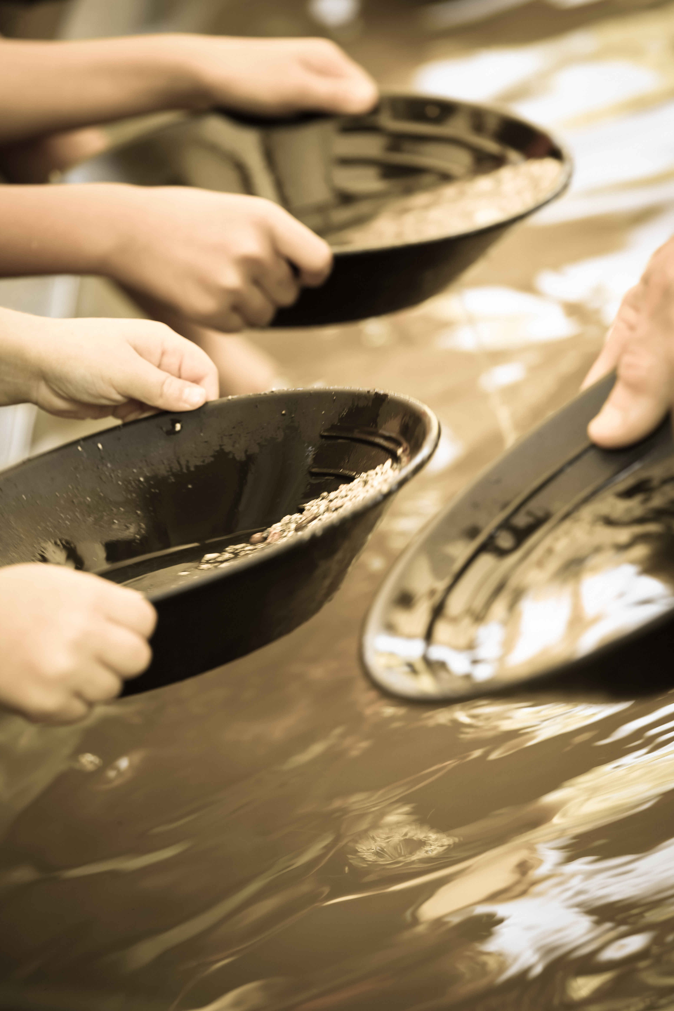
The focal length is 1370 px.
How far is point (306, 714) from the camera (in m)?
0.572
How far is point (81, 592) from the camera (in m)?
0.447
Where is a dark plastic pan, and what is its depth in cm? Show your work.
Location: (347, 184)
Endpoints: (72, 172), (561, 192)
Apparent span = sqrt((561 - 72)^2 + (192 - 172)^2) = 489 px
Actual span: about 29.0 cm
Distance from the camera = focal length * actual span / apparent span = 1370 * 29.0 / 489 = 81.2 cm
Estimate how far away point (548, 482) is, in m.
0.625
